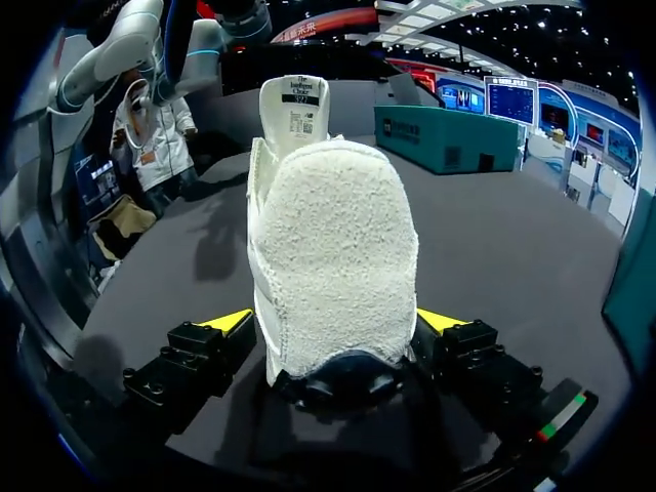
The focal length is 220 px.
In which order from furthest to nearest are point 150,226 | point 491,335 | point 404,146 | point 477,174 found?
point 404,146 > point 477,174 > point 150,226 > point 491,335

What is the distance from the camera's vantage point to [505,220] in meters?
0.238

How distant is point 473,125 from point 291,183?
47.4cm

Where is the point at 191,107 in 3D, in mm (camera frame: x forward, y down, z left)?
(1849, -1538, 1692)

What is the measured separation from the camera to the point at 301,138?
0.552ft

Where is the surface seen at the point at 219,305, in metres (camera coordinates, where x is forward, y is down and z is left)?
(0.170, 0.063, 0.102)

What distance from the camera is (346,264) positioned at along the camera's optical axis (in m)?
0.064

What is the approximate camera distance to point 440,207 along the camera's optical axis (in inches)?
11.21

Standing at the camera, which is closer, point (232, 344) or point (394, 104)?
point (232, 344)

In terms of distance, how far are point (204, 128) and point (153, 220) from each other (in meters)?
2.385

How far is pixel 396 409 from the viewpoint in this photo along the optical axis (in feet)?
0.304

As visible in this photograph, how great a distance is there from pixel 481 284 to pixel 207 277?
0.272 metres

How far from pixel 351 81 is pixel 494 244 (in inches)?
103.64

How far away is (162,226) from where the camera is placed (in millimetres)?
329

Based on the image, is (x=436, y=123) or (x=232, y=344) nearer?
(x=232, y=344)

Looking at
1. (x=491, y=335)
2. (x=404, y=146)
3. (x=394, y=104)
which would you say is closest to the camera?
(x=491, y=335)

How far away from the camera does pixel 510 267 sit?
0.169 meters

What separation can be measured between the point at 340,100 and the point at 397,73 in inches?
34.66

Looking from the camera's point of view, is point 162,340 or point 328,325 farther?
point 162,340

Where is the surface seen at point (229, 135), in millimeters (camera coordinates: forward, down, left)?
(2161, -1177, 1219)

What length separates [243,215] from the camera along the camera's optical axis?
1.049 feet

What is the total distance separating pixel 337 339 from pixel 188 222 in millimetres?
370

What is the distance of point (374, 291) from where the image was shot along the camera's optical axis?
2.52 inches
